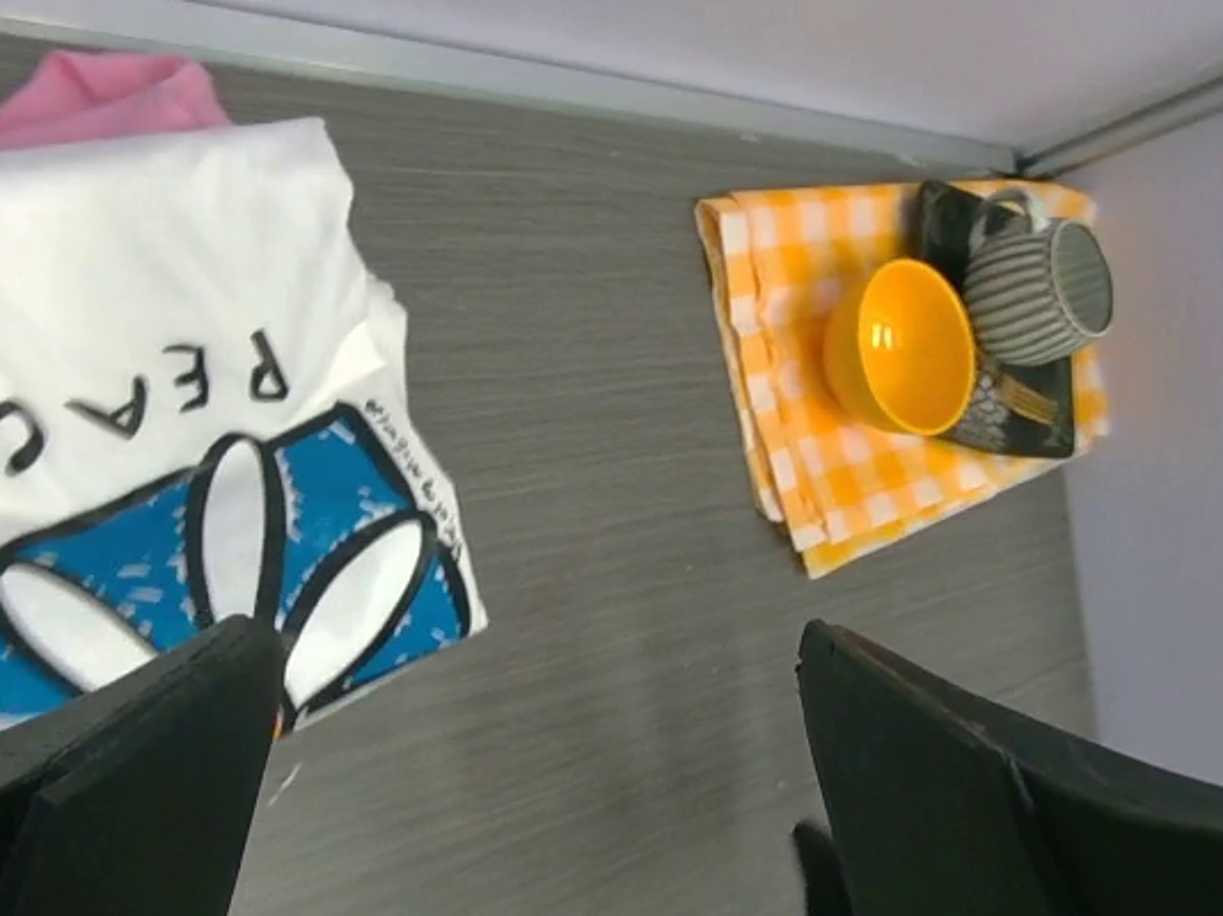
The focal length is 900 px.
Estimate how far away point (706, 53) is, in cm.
53.9
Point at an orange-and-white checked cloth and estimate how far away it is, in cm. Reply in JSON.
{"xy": [848, 486], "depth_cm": 59.0}
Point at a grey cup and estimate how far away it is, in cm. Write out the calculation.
Location: (1038, 285)
Edge pixels: (1038, 202), (1038, 362)
Apparent size = 362 - 202 = 160 px
True size: about 11.1 cm
Distance from the camera = focal length * true size / apparent size = 900 * 11.1 / 160 = 62.4 cm
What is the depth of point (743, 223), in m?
0.552
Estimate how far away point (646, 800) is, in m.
0.505
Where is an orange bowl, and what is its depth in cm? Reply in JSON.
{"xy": [901, 337], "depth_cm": 59.1}
